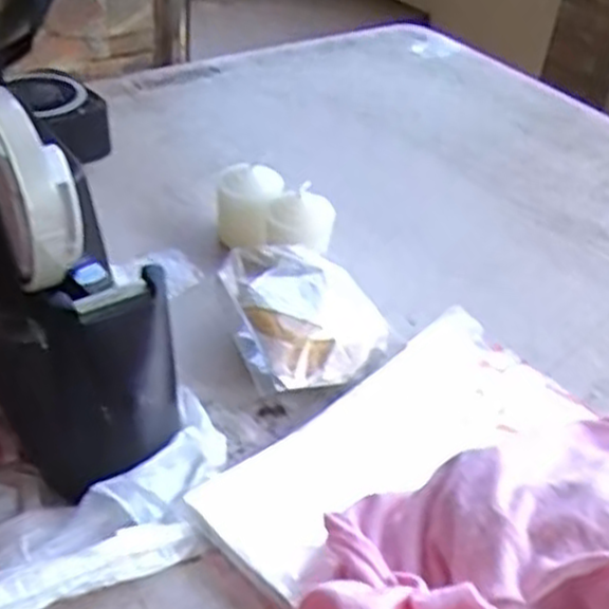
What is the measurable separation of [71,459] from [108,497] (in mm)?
22

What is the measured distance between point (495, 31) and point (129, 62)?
65.57 inches

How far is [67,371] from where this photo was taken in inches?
12.41

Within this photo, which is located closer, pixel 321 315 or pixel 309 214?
pixel 321 315

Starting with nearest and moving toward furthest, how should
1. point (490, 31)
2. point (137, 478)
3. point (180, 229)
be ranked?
point (137, 478) → point (180, 229) → point (490, 31)

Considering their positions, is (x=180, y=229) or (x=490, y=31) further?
(x=490, y=31)

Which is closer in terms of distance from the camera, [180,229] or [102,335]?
[102,335]

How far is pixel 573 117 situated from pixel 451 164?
0.539 ft

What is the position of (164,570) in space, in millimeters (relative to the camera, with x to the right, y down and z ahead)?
(-55, 104, 325)

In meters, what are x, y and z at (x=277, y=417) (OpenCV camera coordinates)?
(-0.013, 0.055, 0.406)

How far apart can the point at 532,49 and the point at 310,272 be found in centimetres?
197.1

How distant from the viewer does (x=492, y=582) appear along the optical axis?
10.85 inches

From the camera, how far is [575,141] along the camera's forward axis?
2.188 ft

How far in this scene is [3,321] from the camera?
36.3cm

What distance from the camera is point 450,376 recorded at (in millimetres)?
401

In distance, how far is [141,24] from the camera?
69.4 cm

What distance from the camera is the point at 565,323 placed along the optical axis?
475 mm

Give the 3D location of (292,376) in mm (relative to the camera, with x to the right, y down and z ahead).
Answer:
(-6, 34, 386)

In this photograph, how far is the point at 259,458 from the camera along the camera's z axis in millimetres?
366

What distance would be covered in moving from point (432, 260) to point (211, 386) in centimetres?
17.4

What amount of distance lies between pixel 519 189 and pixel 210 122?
0.766 ft

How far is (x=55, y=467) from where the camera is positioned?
345 millimetres

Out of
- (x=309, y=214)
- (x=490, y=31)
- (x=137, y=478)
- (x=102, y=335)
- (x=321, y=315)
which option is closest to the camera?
(x=102, y=335)
